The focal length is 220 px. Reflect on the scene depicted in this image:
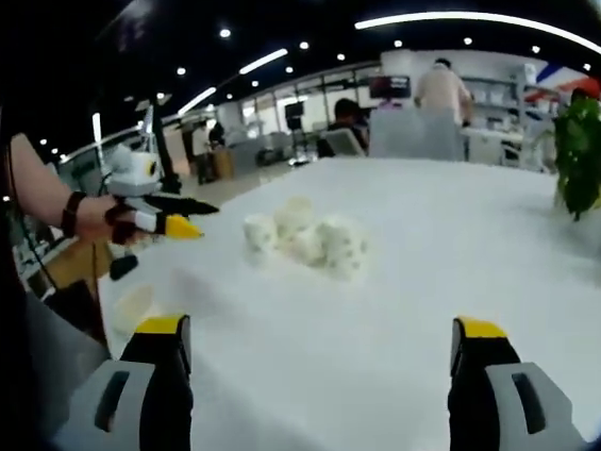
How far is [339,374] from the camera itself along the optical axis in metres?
0.185

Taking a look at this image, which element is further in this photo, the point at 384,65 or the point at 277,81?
the point at 277,81

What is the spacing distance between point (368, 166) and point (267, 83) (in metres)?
5.807

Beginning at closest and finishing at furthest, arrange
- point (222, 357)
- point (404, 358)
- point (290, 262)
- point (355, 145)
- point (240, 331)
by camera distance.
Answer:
point (404, 358), point (222, 357), point (240, 331), point (290, 262), point (355, 145)

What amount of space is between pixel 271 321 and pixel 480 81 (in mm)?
5283

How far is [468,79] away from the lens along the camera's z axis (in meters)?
2.882

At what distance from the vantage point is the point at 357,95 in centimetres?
491.9

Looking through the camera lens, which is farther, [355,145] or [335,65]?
[335,65]

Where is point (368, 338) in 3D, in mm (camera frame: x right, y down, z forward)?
(72, 125, 218)

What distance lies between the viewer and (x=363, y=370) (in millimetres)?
184

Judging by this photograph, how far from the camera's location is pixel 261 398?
17.3 centimetres

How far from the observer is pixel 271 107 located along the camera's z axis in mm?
5517

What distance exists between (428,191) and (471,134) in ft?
7.283

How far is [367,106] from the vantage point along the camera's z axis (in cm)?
491.5

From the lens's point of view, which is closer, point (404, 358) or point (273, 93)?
point (404, 358)

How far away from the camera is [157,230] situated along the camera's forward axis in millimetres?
241

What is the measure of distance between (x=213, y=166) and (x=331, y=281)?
567.0cm

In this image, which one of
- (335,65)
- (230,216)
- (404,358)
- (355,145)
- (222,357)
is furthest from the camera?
(335,65)

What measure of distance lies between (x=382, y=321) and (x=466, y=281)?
13.9cm

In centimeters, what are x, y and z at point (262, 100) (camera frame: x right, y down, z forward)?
(-110.2, -338.7, 543.4)

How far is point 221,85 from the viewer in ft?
16.074

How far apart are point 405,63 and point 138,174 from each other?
5.472 meters

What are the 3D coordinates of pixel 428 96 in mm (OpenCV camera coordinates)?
(1291, -1341, 1777)
